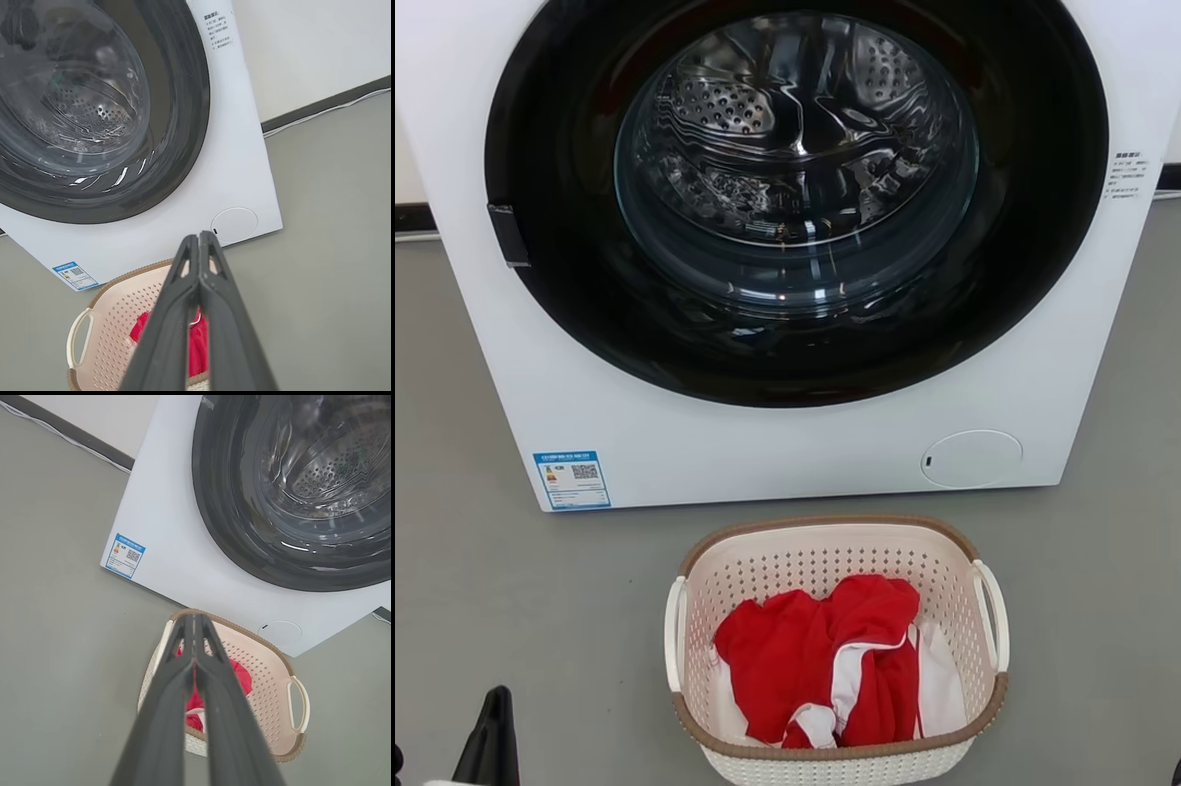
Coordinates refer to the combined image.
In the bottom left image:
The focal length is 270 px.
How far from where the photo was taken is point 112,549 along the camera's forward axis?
2.219 feet

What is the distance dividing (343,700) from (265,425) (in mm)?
887

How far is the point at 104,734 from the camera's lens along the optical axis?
0.47m

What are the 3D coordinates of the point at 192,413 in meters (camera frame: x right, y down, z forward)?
(-0.004, -0.295, 0.447)

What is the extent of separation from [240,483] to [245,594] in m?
0.28

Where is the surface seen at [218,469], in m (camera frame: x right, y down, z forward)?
(0.040, -0.211, 0.471)

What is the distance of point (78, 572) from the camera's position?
66.5cm

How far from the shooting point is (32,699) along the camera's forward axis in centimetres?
44.8

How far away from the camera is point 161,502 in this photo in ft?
1.86

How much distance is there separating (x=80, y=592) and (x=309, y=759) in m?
0.72

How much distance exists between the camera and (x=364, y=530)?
53.8 centimetres

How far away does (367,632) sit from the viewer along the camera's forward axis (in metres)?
1.25

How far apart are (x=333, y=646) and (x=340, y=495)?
71.9cm

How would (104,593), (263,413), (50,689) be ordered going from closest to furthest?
(263,413)
(50,689)
(104,593)

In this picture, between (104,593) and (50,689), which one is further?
(104,593)

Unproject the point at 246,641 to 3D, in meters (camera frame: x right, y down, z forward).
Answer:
(0.115, 0.115, 0.596)

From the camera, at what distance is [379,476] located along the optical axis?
0.49 m

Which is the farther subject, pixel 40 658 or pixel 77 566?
pixel 77 566

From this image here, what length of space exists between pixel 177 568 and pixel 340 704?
720 millimetres

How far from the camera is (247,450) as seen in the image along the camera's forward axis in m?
0.45

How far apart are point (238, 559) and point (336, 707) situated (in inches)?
25.07

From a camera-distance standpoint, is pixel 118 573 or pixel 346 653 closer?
pixel 118 573

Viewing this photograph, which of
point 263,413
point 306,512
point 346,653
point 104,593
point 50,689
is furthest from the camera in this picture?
point 346,653
